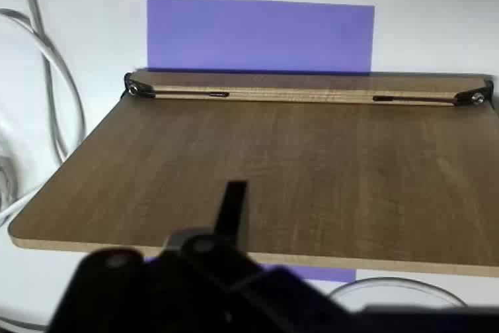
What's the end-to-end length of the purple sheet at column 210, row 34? around 26 centimeters
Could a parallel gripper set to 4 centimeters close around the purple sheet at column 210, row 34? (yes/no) no
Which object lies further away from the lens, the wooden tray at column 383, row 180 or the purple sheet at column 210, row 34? the purple sheet
